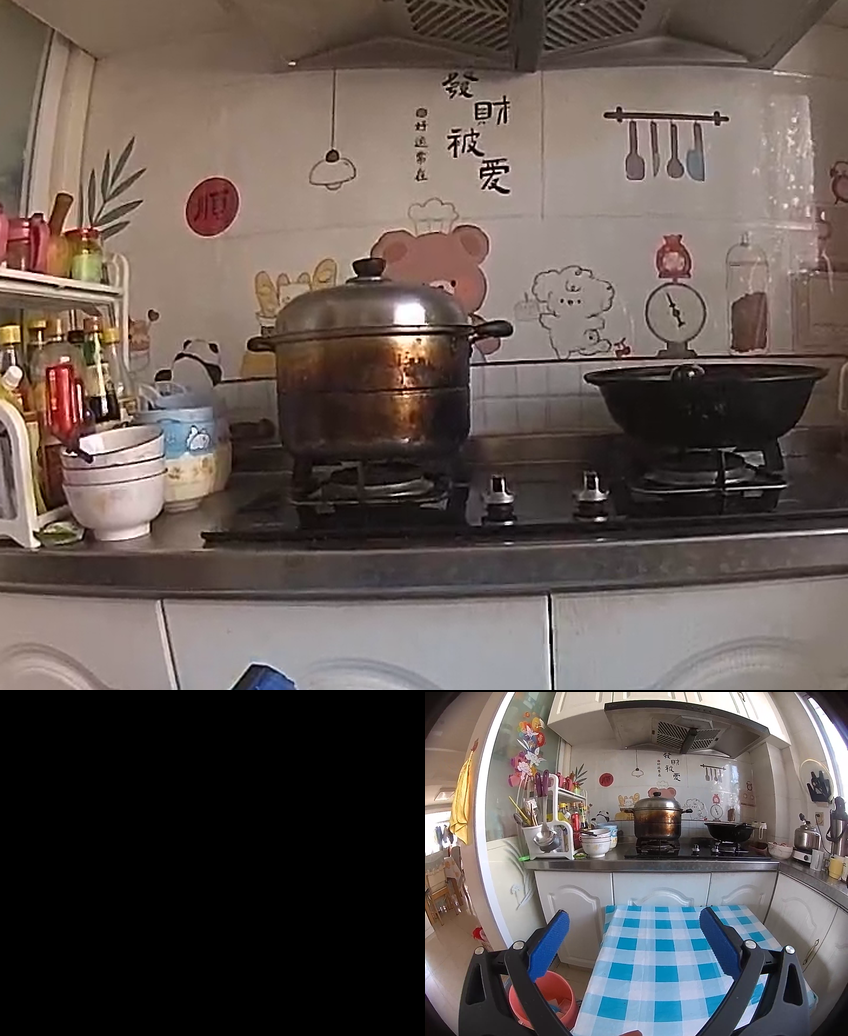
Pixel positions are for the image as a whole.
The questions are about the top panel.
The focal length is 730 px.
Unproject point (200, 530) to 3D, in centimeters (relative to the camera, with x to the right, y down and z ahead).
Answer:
(-25.3, 19.2, 75.8)

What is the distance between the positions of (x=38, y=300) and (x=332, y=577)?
590mm

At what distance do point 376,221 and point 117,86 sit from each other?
631 mm

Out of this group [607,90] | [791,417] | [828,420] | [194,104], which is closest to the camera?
[791,417]

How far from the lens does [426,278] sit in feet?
3.927

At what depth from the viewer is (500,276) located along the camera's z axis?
1182mm

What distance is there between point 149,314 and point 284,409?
0.510 meters

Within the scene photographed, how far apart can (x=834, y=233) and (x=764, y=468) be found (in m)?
0.518

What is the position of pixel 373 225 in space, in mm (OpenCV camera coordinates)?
(-89, -200, 1210)

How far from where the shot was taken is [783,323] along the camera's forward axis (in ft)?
3.674

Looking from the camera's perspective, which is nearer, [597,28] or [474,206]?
[597,28]

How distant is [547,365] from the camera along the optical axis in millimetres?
1168

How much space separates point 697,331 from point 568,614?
65.0cm

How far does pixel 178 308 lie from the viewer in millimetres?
1253

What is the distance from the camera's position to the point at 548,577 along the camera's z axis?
627mm

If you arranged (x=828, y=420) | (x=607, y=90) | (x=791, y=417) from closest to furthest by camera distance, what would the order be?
(x=791, y=417) < (x=828, y=420) < (x=607, y=90)

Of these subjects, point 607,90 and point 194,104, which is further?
point 194,104

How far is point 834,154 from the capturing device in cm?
111.4

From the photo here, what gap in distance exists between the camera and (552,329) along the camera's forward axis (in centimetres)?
116.9

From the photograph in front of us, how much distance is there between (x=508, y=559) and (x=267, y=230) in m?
0.801

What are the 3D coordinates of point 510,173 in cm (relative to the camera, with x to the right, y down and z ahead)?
(13.5, -28.9, 118.4)

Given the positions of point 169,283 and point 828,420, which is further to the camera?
point 169,283

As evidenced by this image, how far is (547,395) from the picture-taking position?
3.828 ft
